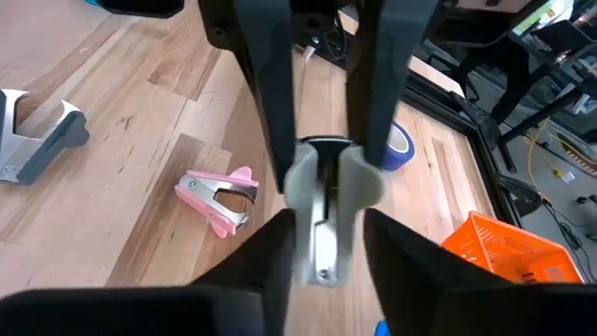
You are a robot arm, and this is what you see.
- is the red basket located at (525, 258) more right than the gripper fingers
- yes
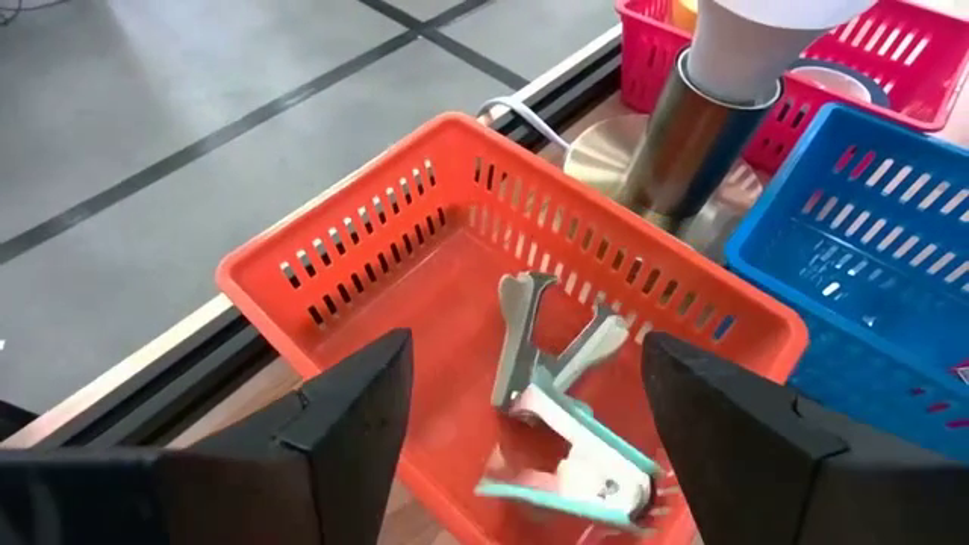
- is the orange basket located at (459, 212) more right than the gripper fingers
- no
